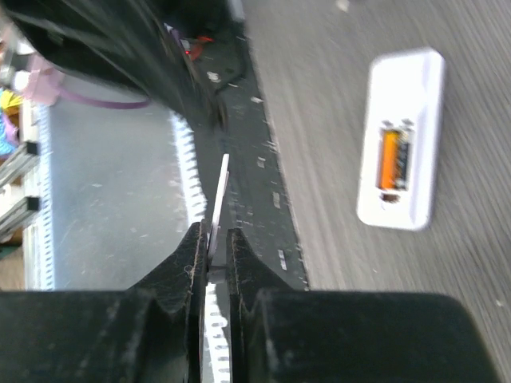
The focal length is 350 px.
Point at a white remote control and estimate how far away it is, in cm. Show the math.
Pixel: (402, 129)
Endpoints: (393, 227), (410, 51)
Apparent span = √((410 - 393)² + (227 - 51)²) = 177 px
Real span ≈ 13.1 cm
Distance = focal length · real span / apparent span = 350 · 13.1 / 177 = 25.9 cm
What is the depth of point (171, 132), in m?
0.440
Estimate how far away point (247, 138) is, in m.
0.365
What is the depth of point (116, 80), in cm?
13.2
